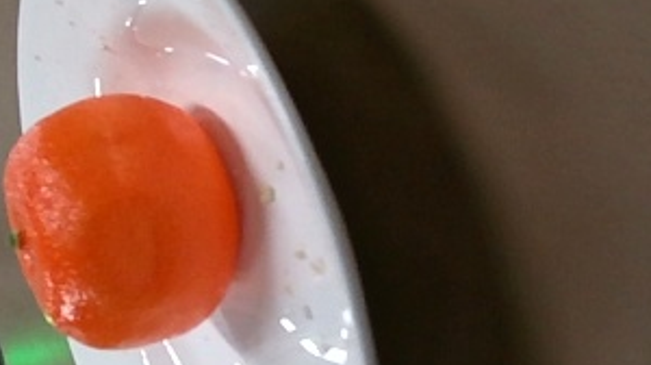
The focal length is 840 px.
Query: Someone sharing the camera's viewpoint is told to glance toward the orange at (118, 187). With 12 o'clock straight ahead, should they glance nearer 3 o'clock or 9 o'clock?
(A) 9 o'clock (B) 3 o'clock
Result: (A)
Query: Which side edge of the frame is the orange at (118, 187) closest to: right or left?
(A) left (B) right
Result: (A)
